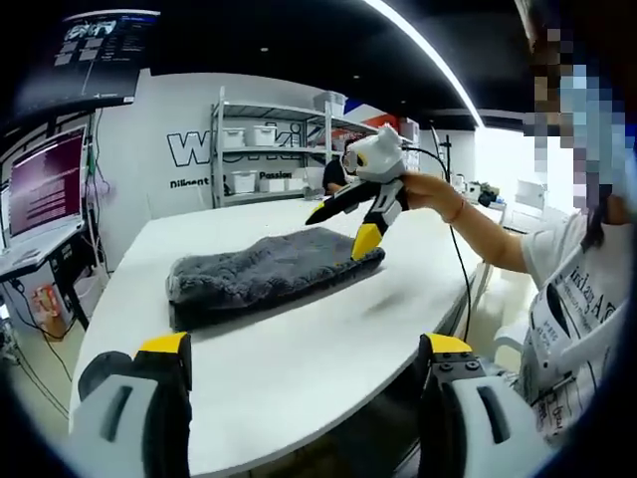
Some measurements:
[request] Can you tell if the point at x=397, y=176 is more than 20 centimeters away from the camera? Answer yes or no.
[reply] yes
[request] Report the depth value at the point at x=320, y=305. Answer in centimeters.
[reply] ~27.7 centimeters
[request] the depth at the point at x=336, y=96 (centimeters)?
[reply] ~260.9 centimeters
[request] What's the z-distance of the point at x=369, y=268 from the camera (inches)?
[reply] ~14.5 inches
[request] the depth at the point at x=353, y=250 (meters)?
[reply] ~0.241 meters
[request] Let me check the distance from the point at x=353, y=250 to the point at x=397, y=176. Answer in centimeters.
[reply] ~14.0 centimeters
